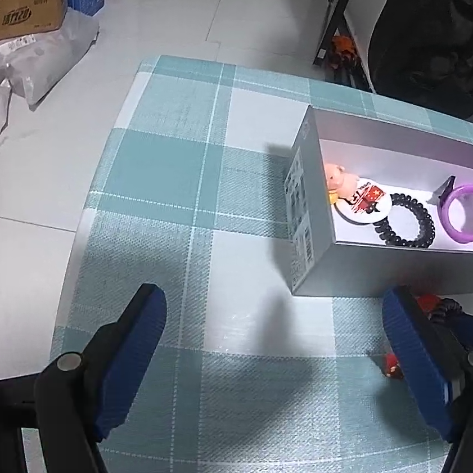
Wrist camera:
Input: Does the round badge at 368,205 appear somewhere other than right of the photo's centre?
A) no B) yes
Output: A
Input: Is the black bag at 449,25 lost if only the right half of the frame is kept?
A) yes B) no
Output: B
